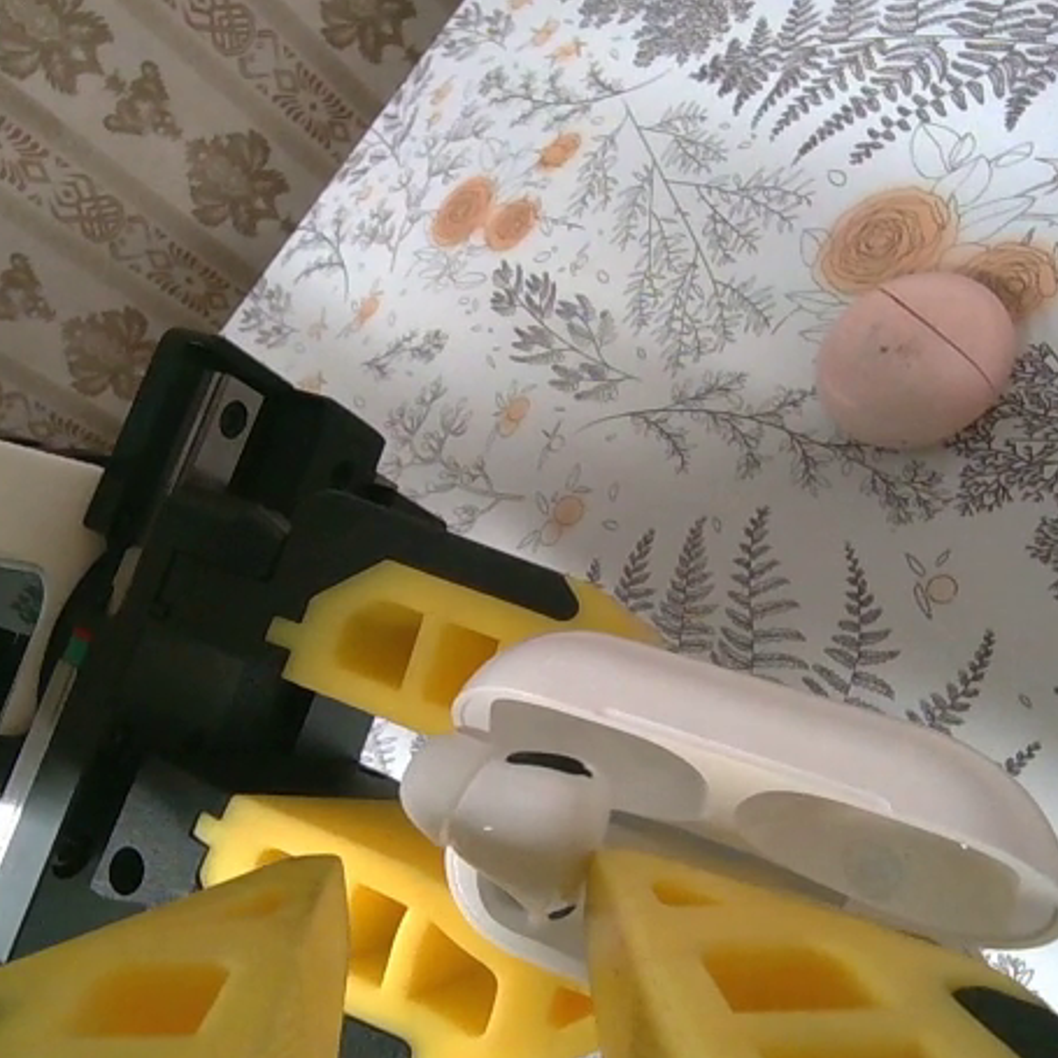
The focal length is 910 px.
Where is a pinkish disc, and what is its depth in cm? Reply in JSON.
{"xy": [917, 352], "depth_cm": 23.4}
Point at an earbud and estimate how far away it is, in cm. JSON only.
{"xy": [505, 817], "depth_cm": 9.2}
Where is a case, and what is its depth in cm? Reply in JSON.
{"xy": [796, 770], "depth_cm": 8.2}
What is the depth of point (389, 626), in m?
0.123
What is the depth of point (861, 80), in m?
0.309
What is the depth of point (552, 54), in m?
0.444
